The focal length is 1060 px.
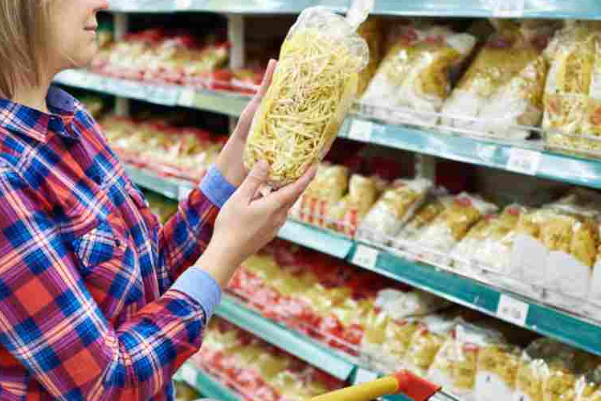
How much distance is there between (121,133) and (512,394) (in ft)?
8.19

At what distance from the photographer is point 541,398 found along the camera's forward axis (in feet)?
7.46

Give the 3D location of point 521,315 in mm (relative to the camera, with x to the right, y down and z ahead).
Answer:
(459, 239, 2195)

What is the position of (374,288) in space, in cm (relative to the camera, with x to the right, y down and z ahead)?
(21, 26, 308)

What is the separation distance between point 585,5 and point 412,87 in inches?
28.1

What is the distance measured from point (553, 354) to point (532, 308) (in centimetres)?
24

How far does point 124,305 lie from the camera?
4.78ft

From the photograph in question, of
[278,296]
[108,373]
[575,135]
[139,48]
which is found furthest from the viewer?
[139,48]

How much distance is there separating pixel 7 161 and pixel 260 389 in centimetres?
205

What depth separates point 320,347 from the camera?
2.96 metres

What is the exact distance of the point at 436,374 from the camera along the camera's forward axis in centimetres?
258

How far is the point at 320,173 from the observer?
3.07 meters

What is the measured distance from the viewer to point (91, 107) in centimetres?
496

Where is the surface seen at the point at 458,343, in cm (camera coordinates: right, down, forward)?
(38, 35, 256)

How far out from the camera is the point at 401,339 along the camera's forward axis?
2722 millimetres

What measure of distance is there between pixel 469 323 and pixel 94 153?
137 cm

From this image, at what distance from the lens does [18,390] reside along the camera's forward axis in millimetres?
1426

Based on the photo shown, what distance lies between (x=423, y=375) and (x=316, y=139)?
4.04ft

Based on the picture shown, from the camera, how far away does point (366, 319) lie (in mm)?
2867

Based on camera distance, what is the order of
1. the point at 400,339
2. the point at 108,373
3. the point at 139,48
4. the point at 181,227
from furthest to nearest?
the point at 139,48, the point at 400,339, the point at 181,227, the point at 108,373

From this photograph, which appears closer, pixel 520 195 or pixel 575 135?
pixel 575 135

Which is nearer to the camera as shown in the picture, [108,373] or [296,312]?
[108,373]
